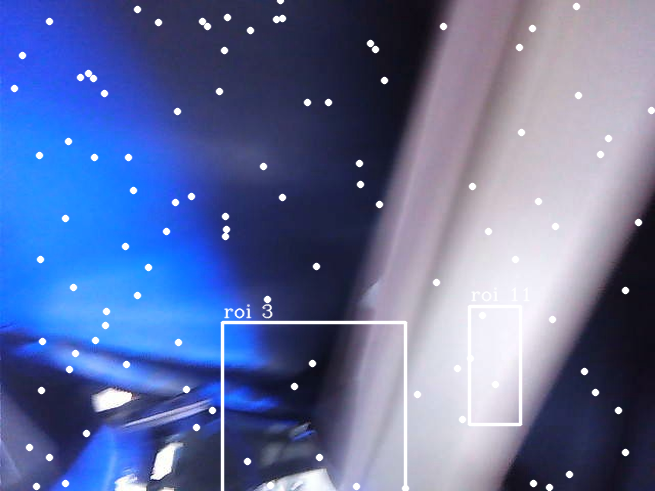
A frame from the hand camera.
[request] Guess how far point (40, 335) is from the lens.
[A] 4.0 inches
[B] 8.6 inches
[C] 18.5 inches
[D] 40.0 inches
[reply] [B] 8.6 inches
